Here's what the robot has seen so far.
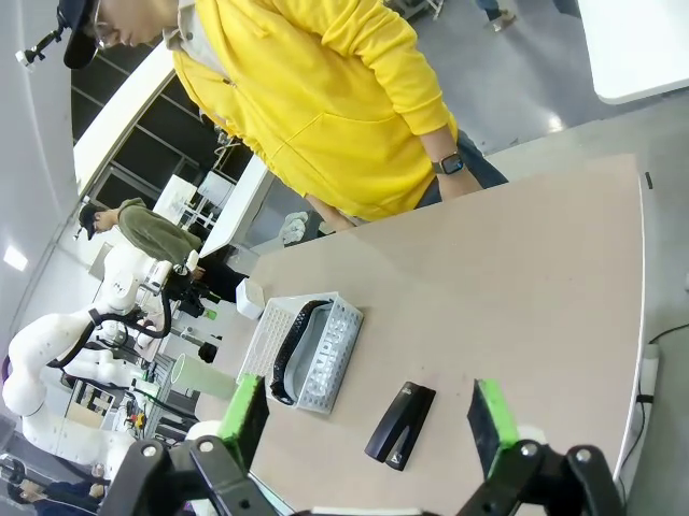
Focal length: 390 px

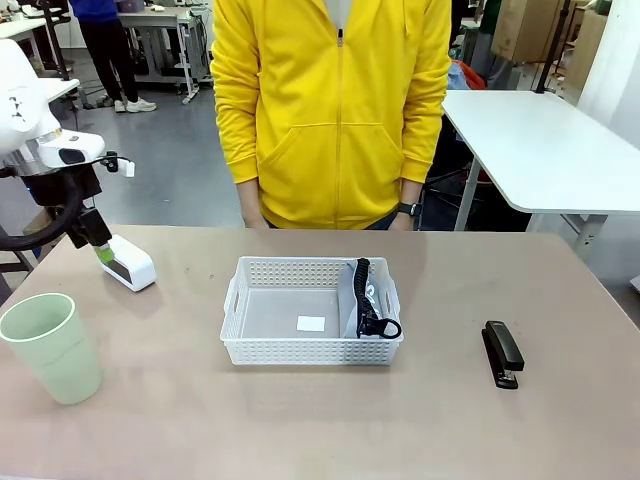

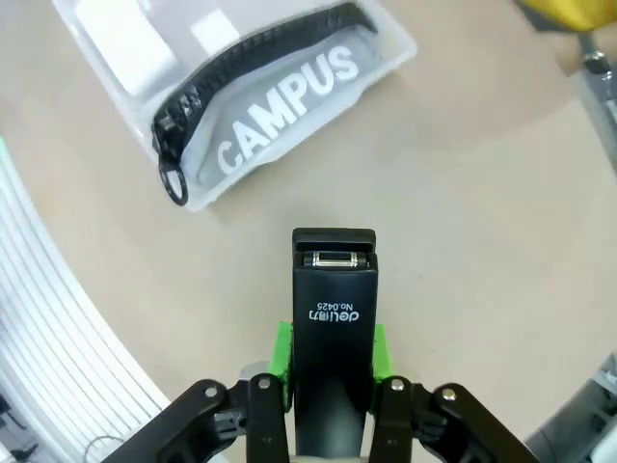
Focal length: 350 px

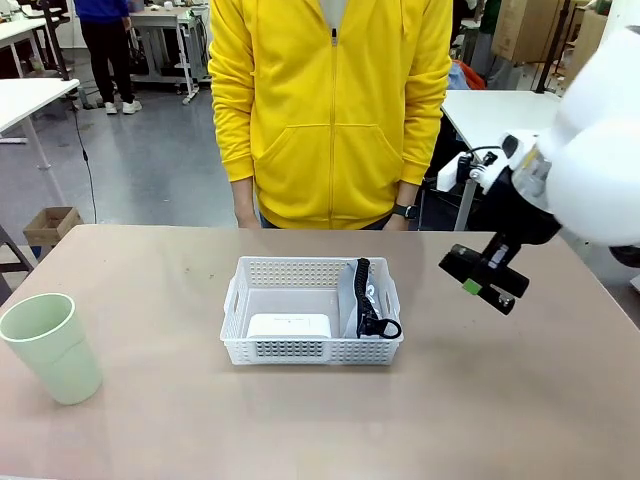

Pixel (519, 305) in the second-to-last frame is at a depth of 34.0 centimetres.
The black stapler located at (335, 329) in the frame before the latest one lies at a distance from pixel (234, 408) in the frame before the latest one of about 4.1 centimetres.
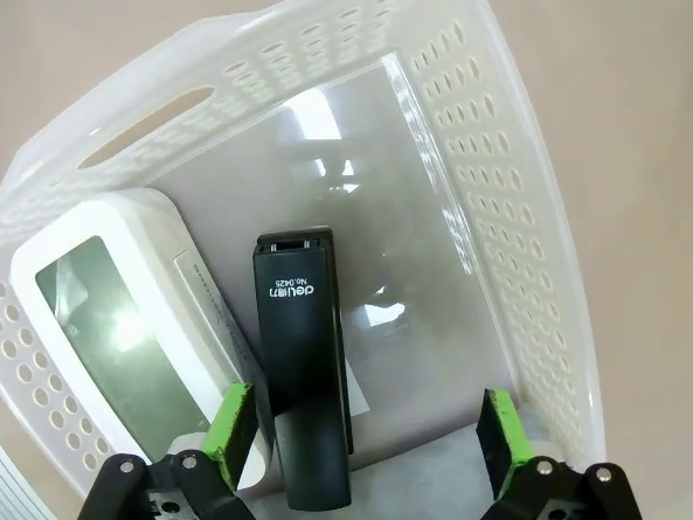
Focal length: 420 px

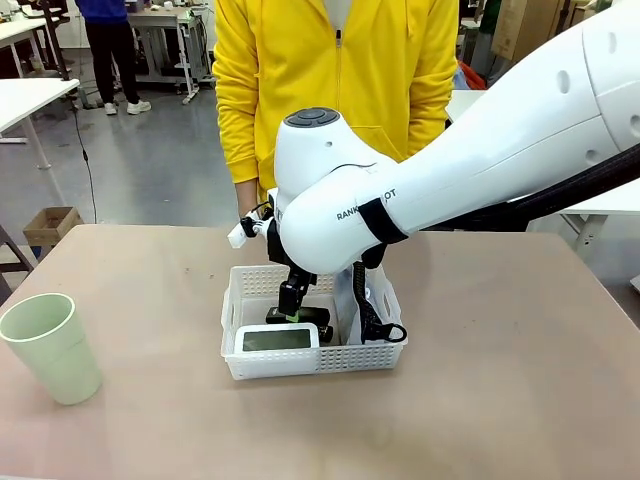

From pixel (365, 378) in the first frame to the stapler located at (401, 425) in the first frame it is 15.9 centimetres.
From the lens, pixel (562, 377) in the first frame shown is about 36.8 centimetres away.
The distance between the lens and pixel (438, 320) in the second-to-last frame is 21.6 centimetres.
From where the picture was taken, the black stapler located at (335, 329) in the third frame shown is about 11.2 centimetres away.
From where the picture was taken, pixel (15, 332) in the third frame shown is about 47.8 centimetres away.
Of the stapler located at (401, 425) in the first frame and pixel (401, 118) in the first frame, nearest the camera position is the stapler located at (401, 425) in the first frame.
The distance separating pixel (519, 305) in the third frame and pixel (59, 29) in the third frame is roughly 64.5 centimetres.
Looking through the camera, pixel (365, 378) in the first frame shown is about 62.7 centimetres away.
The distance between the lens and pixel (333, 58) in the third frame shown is 26.9 centimetres.
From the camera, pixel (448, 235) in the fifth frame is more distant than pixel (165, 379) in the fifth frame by 4.0 centimetres.
